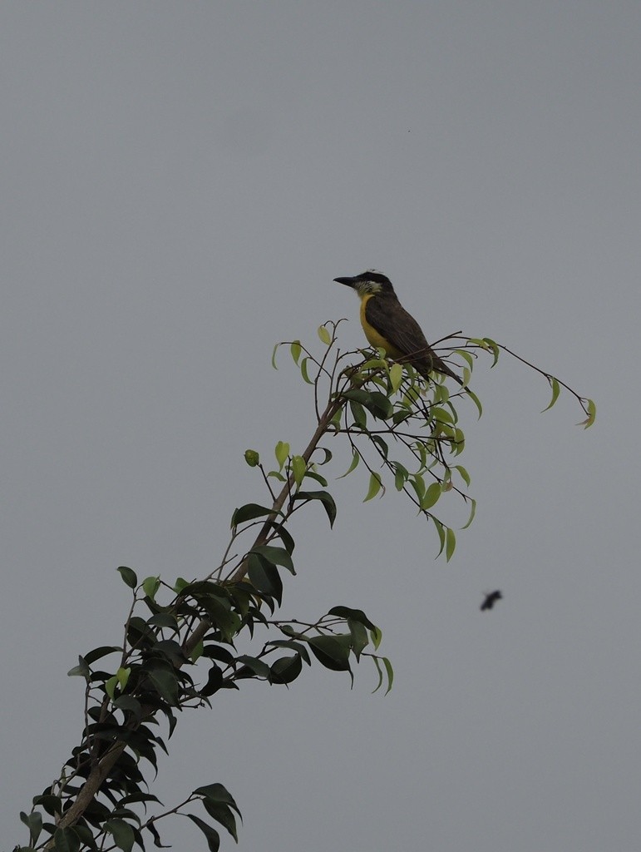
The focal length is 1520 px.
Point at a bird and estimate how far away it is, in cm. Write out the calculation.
Pixel: (393, 324)
Edge pixels: (354, 276), (461, 385)
Apparent size = sqrt((461 - 354)**2 + (385 - 276)**2) = 153 px
Physical size ~ 19.0 cm
Depth = focal length * physical size / apparent size = 1520 * 19.0 / 153 = 188.8 cm
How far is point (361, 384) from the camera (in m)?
1.350
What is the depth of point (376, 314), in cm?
190.7
